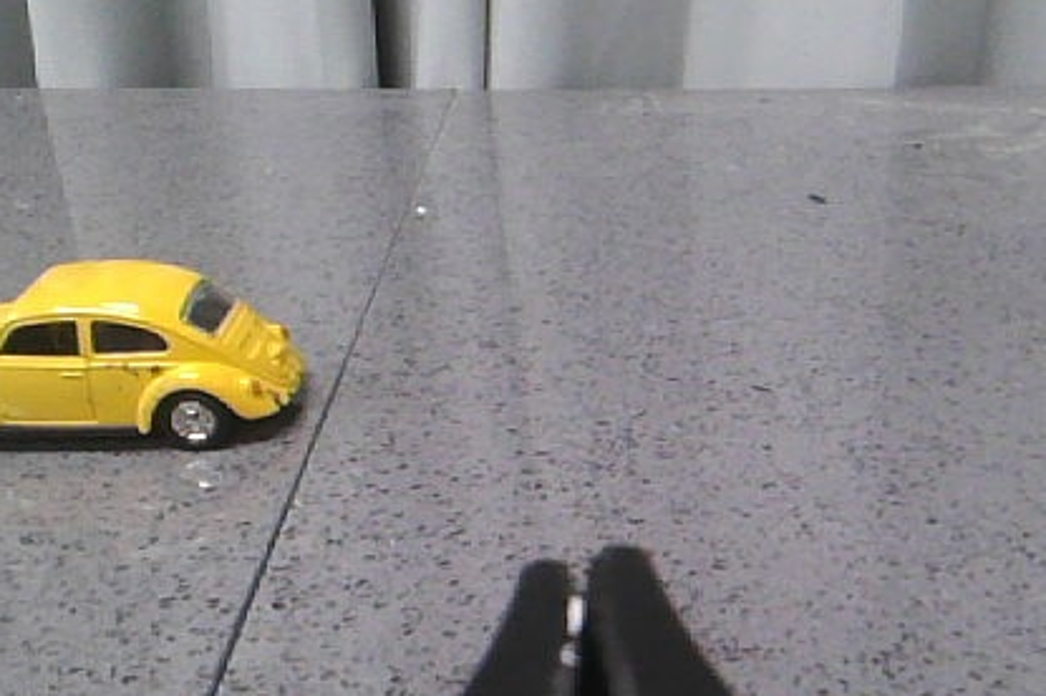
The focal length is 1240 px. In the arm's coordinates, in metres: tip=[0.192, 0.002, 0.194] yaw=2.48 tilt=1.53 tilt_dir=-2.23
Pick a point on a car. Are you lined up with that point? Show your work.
Car: at (94, 354)
Where the gripper would land, going straight down: below the image
Offset right in the image ≈ -0.131 m
Offset up in the image ≈ 0.194 m
Image right, in the arm's axes = (cos(yaw), sin(yaw)) = (cos(2.48), sin(2.48)) = (-0.789, 0.614)
Image up, in the arm's axes = (-sin(yaw), cos(yaw)) = (-0.614, -0.789)
Move = offset right * image right + offset up * image up = -0.131 * (-0.789, 0.614) + 0.194 * (-0.614, -0.789) = (-0.016, -0.234) m
Target = tip + move = (0.192, 0.002) + (-0.016, -0.234) = (0.176, -0.232) m
Distance to move = sqrt((-0.016)^2 + (-0.234)^2) = 0.235 m
Lined up (within 0.02 m)? 0.235 >= 0.02, so no
